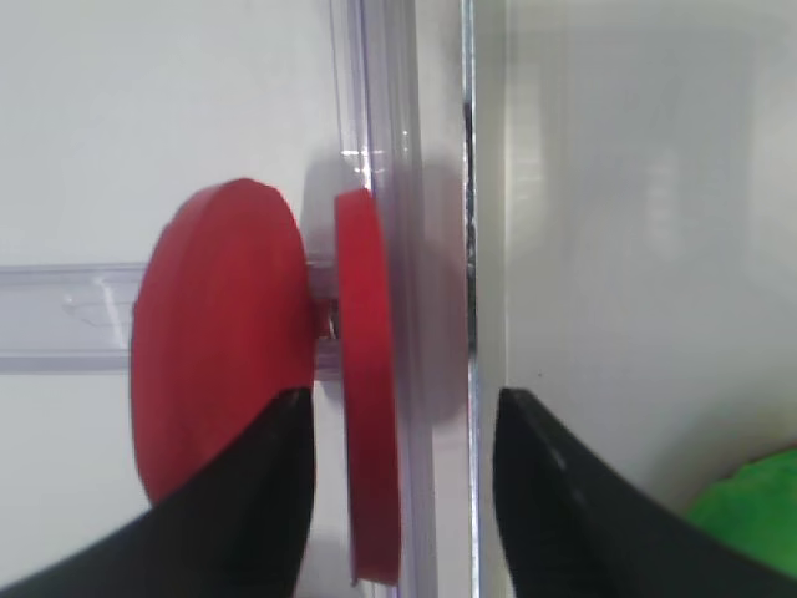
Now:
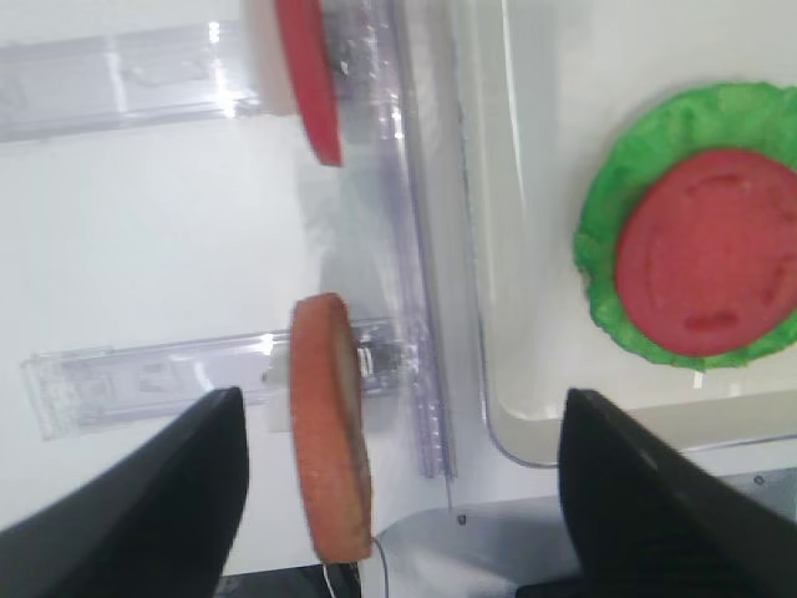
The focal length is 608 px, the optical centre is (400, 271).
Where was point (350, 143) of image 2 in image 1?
[329, 413]
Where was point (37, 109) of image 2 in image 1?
out of view
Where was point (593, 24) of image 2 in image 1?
[679, 306]
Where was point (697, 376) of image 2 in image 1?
out of view
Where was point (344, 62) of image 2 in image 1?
[325, 319]
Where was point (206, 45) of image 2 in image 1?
hidden
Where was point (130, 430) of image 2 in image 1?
out of view
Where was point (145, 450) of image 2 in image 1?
on the gripper
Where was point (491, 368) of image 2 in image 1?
out of view
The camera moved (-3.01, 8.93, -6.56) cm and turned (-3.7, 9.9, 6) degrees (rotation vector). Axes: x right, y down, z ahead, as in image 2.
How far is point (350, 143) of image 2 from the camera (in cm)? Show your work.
Same point in image 1: (329, 413)
Lens distortion: small
Without the rotation = (329, 413) rotated by (3.7, -9.9, -6) degrees = (235, 389)
Shift in y = 389 - 143 = 246 px
Pixels from centre = 389 - 271 = 118 px
Depth = (focal length * move down - pixels from centre * move ahead) / shift = (608 * 8.93 - 118 * (-6.56)) / 246 = (5429.44 - (-774.08)) / 246 = 6203.52 / 246 = 25.2 cm
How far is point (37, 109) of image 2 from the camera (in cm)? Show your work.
Same point in image 1: out of view, so can't triangulate
Estimated depth ≈ 24.1 cm
